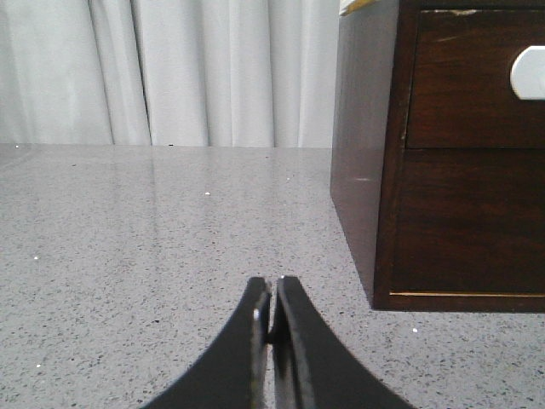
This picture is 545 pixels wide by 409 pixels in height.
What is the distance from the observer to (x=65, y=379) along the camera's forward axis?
0.775 feet

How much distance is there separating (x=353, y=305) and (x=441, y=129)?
0.446 ft

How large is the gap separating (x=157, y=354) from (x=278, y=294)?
185 millimetres

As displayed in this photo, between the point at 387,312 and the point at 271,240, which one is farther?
the point at 271,240

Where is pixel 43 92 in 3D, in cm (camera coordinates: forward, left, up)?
(76.6, 41.4, 17.2)

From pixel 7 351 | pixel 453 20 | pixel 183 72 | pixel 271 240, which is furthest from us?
pixel 183 72

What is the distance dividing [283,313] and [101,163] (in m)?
0.639

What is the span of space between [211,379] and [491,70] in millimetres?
245

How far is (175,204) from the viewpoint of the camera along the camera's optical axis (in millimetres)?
497

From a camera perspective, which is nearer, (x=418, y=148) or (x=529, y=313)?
(x=418, y=148)

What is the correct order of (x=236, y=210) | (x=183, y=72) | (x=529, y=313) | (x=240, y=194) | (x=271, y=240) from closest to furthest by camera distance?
(x=529, y=313) < (x=271, y=240) < (x=236, y=210) < (x=240, y=194) < (x=183, y=72)

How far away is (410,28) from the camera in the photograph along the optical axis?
0.240 m

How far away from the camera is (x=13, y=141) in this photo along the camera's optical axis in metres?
0.804

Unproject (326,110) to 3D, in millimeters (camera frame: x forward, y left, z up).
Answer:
(747, -95, 137)

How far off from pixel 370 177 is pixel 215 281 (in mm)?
145

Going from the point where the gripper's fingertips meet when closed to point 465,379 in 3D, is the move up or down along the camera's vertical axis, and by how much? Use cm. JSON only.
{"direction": "down", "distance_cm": 7.4}

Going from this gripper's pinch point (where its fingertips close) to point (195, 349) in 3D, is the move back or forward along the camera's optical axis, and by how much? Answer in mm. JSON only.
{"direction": "forward", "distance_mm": 143}

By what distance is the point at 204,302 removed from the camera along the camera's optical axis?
30.7cm

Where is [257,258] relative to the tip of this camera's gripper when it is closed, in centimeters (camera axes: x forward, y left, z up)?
(25.4, 1.3, -3.0)

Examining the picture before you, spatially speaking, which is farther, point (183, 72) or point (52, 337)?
point (183, 72)

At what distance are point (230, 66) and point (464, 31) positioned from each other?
0.531 m

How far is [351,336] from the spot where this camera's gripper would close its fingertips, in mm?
174

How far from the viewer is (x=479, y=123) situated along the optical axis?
254mm

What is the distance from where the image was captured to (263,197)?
0.520 metres

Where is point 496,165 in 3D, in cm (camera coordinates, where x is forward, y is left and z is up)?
(26.2, -13.8, 1.4)

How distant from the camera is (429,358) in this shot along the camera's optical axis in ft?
0.829

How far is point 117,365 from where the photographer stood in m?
0.247
